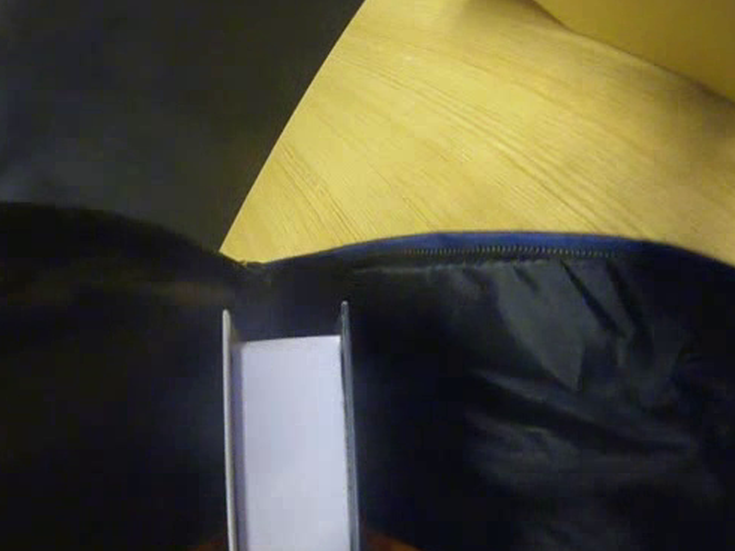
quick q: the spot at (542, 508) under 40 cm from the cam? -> yep
